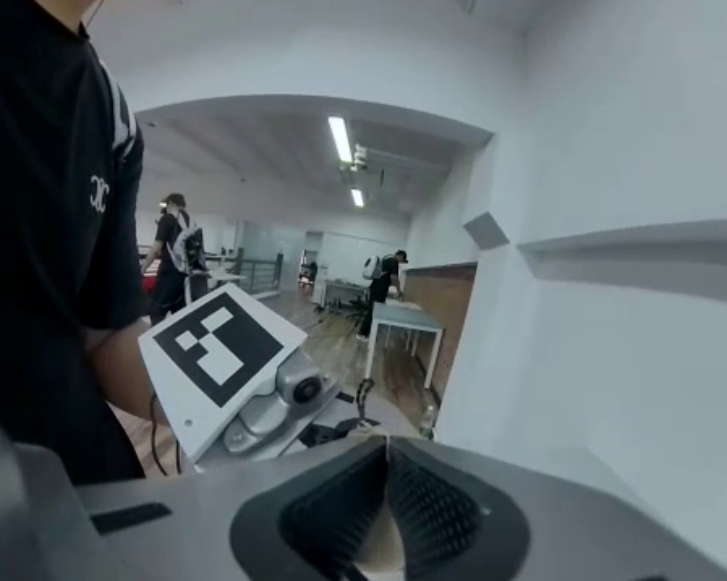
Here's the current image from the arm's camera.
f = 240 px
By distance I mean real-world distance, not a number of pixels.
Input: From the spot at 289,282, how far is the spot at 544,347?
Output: About 6.0 metres.
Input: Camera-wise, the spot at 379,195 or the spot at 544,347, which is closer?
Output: The spot at 544,347.
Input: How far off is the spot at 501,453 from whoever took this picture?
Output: About 1.1 metres.
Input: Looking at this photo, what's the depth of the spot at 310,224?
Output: About 6.2 metres.
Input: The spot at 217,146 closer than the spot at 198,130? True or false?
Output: False.
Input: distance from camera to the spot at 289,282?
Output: About 6.2 metres.
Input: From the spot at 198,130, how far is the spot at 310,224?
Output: About 3.3 metres.
